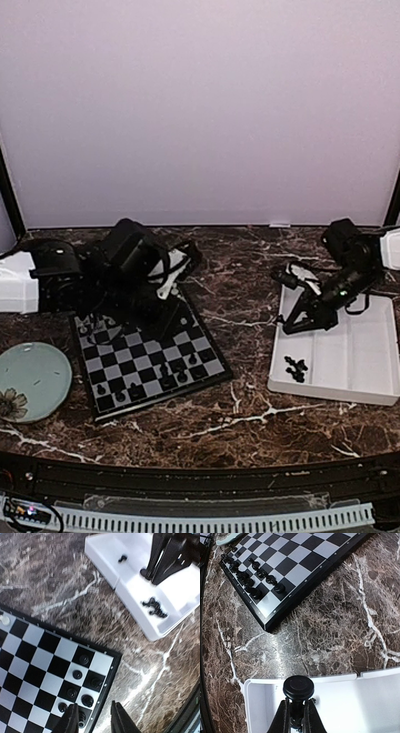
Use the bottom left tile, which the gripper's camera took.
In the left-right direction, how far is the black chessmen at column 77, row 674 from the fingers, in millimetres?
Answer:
left by 26 millimetres
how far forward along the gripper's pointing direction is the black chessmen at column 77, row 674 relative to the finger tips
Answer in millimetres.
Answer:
117 millimetres
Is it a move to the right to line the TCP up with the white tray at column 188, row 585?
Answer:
yes
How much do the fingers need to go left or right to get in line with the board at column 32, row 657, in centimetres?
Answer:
left by 10.4 centimetres
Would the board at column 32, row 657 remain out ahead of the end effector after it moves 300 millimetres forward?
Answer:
no
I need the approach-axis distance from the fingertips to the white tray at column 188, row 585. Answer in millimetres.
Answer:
295 millimetres
